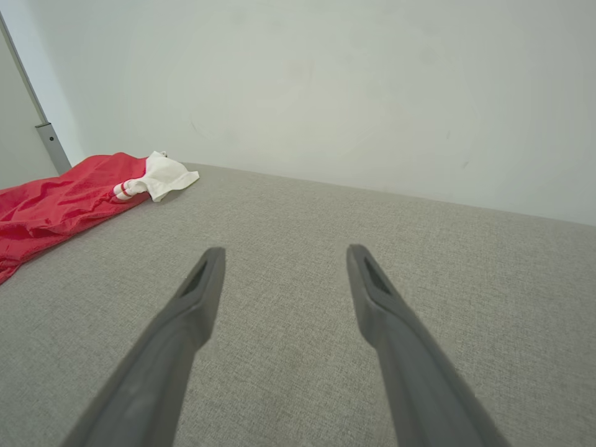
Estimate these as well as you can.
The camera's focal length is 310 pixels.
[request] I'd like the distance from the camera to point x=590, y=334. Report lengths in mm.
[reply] Point x=590, y=334 sits about 179 millimeters away.
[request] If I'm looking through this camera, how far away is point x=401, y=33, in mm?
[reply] Roughly 450 millimeters from the viewpoint.
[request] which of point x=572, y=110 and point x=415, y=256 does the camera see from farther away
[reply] Farther: point x=572, y=110
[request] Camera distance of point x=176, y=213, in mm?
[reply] Point x=176, y=213 sits about 363 millimeters away.
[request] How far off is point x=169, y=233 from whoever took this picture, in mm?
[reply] Somewhere near 321 millimeters.
